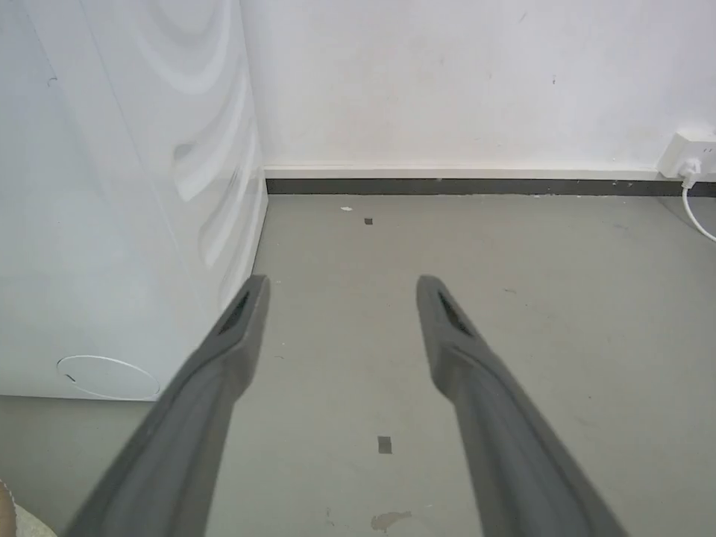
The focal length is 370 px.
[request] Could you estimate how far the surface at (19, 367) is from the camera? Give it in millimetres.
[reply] Approximately 388 mm
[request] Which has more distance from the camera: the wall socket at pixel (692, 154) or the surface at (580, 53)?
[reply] The wall socket at pixel (692, 154)
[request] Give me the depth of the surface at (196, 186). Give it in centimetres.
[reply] Approximately 38.6 cm
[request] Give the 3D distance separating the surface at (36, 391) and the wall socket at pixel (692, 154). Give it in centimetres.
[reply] Approximately 119.5 cm
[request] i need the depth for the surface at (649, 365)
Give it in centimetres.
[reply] Approximately 55.7 cm
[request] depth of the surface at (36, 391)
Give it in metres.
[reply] Approximately 0.434 m
